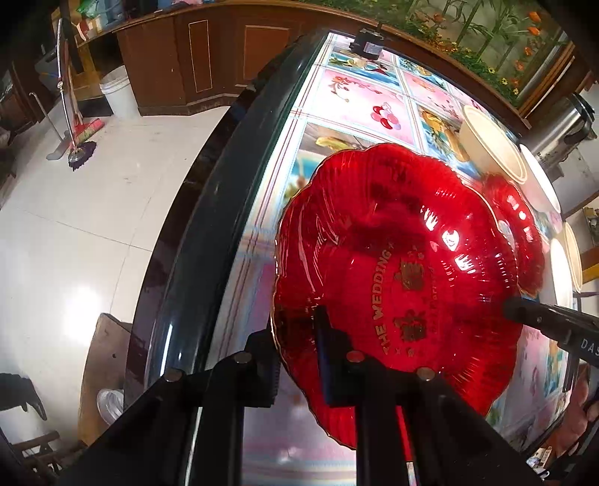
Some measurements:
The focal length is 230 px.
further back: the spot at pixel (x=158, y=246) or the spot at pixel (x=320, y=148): The spot at pixel (x=320, y=148).
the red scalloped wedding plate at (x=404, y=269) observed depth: 153 mm.
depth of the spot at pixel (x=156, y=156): 1015 mm.
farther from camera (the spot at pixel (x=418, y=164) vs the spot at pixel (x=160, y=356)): The spot at pixel (x=418, y=164).
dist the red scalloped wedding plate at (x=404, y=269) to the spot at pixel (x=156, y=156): 1334 mm.
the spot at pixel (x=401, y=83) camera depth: 289 mm.
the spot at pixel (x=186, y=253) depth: 141 mm.
